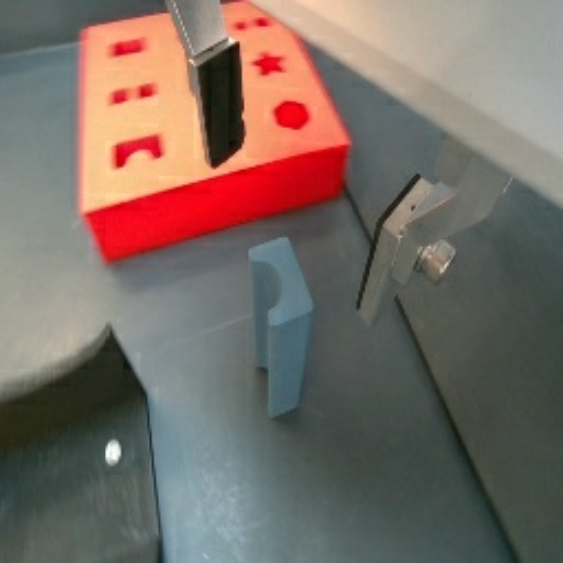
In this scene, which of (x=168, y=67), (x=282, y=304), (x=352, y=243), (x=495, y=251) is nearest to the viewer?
(x=282, y=304)

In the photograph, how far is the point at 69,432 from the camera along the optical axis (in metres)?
0.232

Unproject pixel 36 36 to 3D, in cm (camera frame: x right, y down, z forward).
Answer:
(-31.6, -24.4, 45.0)

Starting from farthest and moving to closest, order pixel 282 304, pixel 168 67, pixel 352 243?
1. pixel 168 67
2. pixel 352 243
3. pixel 282 304

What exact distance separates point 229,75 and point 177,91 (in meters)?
0.236

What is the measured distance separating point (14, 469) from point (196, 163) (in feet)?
0.682

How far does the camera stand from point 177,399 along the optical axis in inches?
9.94

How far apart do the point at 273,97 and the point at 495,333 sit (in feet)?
0.799

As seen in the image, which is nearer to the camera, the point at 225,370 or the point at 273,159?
the point at 225,370

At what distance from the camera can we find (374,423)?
248mm

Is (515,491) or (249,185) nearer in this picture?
(515,491)

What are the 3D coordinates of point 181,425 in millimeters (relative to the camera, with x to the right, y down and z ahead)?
(-67, 77, 244)

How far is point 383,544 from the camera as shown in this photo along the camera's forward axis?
0.702 feet

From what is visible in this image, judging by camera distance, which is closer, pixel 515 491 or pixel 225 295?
pixel 515 491

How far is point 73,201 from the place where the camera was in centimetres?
33.8

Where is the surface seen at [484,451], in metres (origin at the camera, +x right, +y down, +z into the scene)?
(0.139, 0.085, 0.225)

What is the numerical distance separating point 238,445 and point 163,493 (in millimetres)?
53

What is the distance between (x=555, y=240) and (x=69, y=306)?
0.358m

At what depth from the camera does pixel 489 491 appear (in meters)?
0.220

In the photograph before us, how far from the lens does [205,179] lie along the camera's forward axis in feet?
0.927

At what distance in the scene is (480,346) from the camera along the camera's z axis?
236 mm

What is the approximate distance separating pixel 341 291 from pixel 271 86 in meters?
0.170

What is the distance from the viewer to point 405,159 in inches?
11.82
